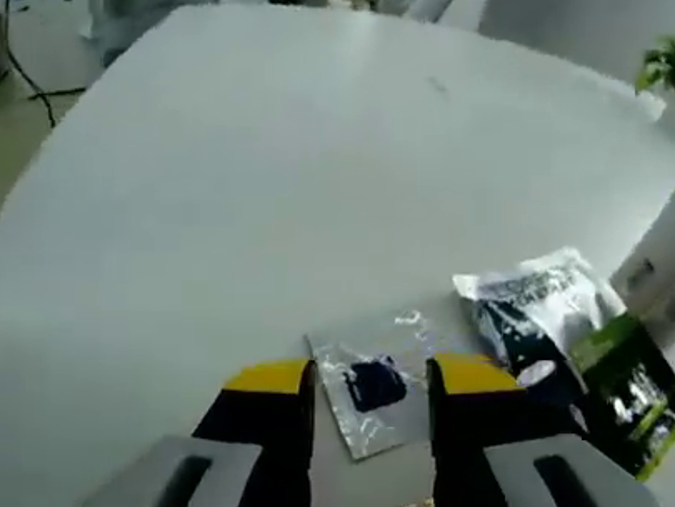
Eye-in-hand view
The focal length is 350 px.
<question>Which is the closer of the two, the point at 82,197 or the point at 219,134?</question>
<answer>The point at 82,197.</answer>
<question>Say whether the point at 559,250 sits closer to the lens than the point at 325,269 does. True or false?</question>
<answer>False.</answer>
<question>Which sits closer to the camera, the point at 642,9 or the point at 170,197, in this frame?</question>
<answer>The point at 170,197.</answer>
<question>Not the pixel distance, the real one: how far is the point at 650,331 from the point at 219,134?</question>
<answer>0.345m.</answer>
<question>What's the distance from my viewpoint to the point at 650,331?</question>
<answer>0.156m.</answer>
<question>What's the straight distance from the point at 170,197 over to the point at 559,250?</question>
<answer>0.260m.</answer>
